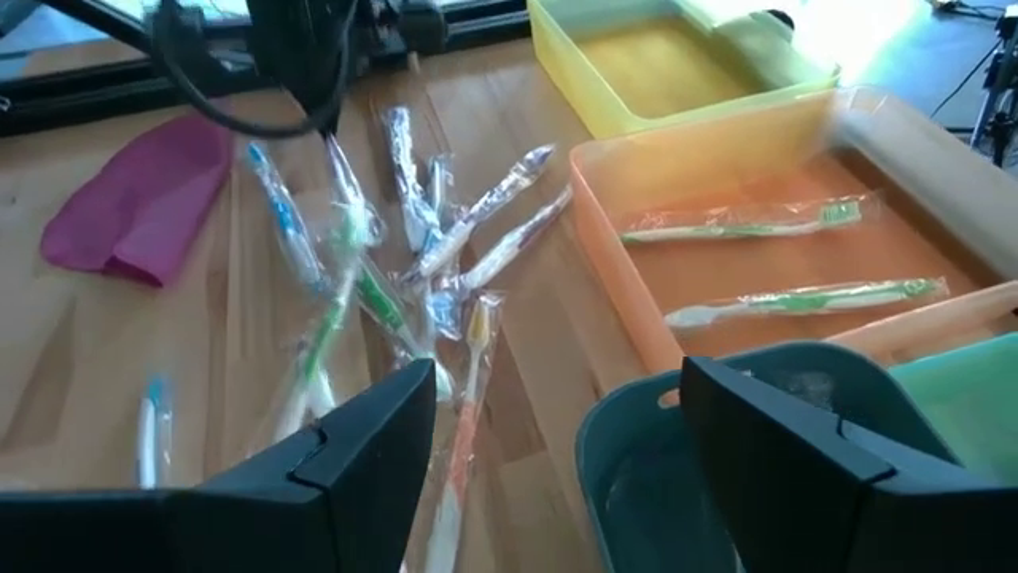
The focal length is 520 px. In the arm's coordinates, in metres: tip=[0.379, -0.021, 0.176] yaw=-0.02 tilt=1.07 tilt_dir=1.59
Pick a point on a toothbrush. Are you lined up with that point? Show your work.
Toothbrush: pixel (861, 295)
Going straight down, the gripper lands at: (571, 570)
Offset right in the image ~ 0.195 m
Offset up in the image ~ 0.153 m
Image right, in the arm's axes = (cos(yaw), sin(yaw)) = (cos(-0.02), sin(-0.02)) = (1.000, -0.020)
Image up, in the arm's axes = (-sin(yaw), cos(yaw)) = (0.020, 1.000)
Move = offset right * image right + offset up * image up = 0.195 * (1.000, -0.020) + 0.153 * (0.020, 1.000) = (0.198, 0.149) m
New position = tip + move = (0.379, -0.021) + (0.198, 0.149) = (0.577, 0.128) m
Distance to move = sqrt(0.198**2 + 0.149**2) = 0.248 m
Lined up (within 0.02 m)? 0.248 >= 0.02, so no
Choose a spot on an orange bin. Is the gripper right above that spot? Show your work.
Orange bin: pixel (835, 144)
Going straight down, the gripper lands at: (571, 570)
Offset right in the image ~ 0.235 m
Offset up in the image ~ 0.305 m
Image right, in the arm's axes = (cos(yaw), sin(yaw)) = (cos(-0.02), sin(-0.02)) = (1.000, -0.020)
Image up, in the arm's axes = (-sin(yaw), cos(yaw)) = (0.020, 1.000)
Move = offset right * image right + offset up * image up = 0.235 * (1.000, -0.020) + 0.305 * (0.020, 1.000) = (0.241, 0.300) m
New position = tip + move = (0.379, -0.021) + (0.241, 0.300) = (0.620, 0.279) m
Distance to move = sqrt(0.241**2 + 0.300**2) = 0.385 m
Lined up (within 0.02 m)? 0.385 >= 0.02, so no
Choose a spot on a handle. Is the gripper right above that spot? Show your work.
Handle: pixel (963, 312)
Going straight down, the gripper lands at: (571, 570)
Offset right in the image ~ 0.229 m
Offset up in the image ~ 0.121 m
Image right, in the arm's axes = (cos(yaw), sin(yaw)) = (cos(-0.02), sin(-0.02)) = (1.000, -0.020)
Image up, in the arm's axes = (-sin(yaw), cos(yaw)) = (0.020, 1.000)
Move = offset right * image right + offset up * image up = 0.229 * (1.000, -0.020) + 0.121 * (0.020, 1.000) = (0.231, 0.116) m
New position = tip + move = (0.379, -0.021) + (0.231, 0.116) = (0.610, 0.095) m
Distance to move = sqrt(0.231**2 + 0.116**2) = 0.258 m
Lined up (within 0.02 m)? 0.258 >= 0.02, so no
